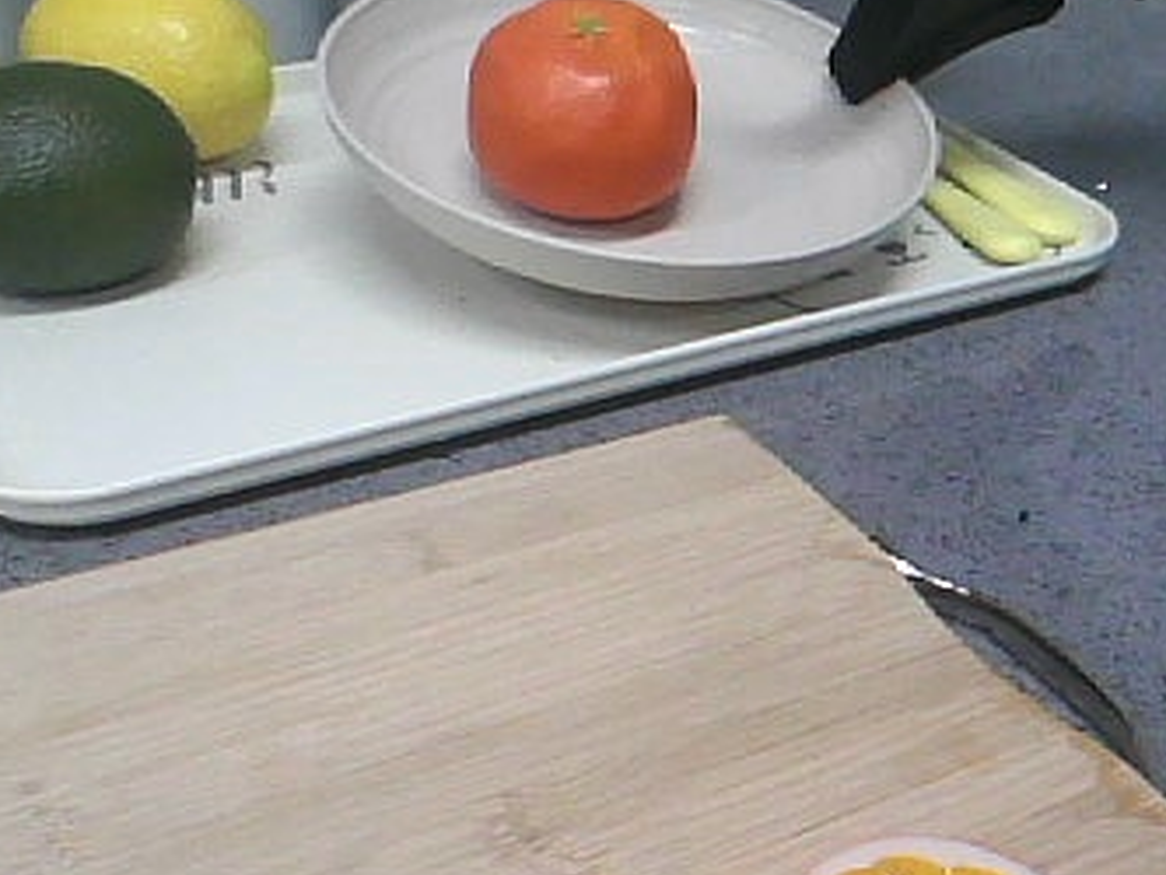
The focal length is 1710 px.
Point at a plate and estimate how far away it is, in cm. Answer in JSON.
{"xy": [803, 169], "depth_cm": 60.5}
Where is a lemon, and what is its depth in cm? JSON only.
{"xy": [141, 19], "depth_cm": 55.9}
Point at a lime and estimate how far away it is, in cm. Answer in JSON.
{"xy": [40, 176], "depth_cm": 48.0}
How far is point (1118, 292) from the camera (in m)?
0.574
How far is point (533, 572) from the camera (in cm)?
39.9
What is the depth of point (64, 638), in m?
0.369
